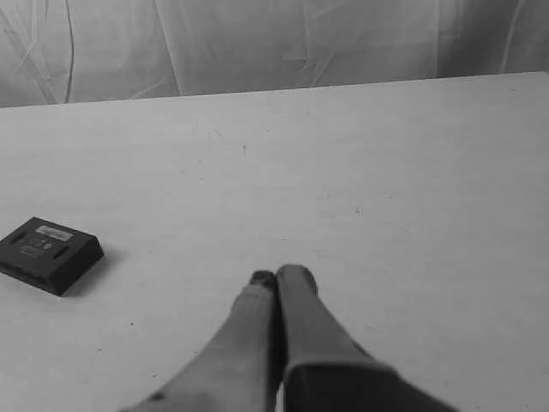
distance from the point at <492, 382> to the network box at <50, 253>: 14 inches.
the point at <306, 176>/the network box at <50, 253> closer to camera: The network box at <50, 253>.
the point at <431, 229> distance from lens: 15 inches.
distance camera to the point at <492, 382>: 10 inches.
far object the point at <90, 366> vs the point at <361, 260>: The point at <361, 260>.
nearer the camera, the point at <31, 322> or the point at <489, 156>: The point at <31, 322>.
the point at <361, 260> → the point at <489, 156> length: 9 inches.
